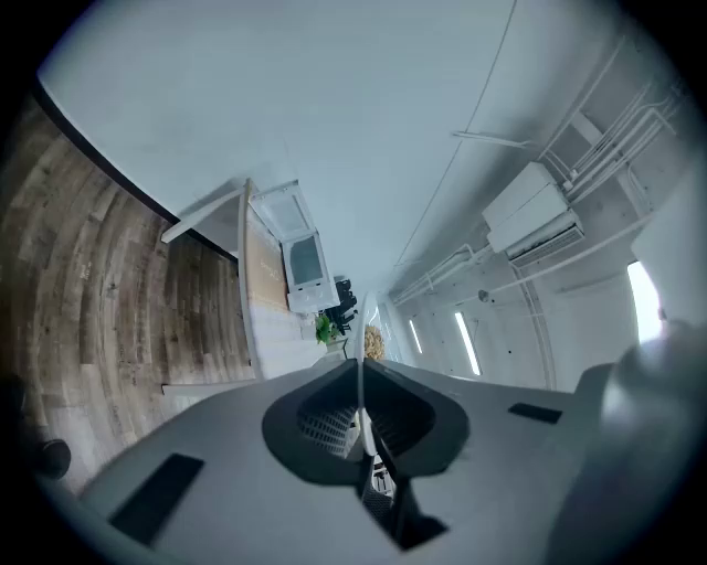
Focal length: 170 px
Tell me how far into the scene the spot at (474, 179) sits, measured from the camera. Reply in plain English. The spot at (474, 179) sits 1.27 meters from the camera.
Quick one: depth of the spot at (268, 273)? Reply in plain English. Looking through the camera, the spot at (268, 273) is about 0.72 meters away.
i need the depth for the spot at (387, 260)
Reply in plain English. Measured from the camera, the spot at (387, 260) is 2.89 meters away.
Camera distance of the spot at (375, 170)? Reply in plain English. The z-distance from the camera to the spot at (375, 170) is 1.01 meters.
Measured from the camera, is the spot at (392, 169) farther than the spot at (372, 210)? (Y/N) N
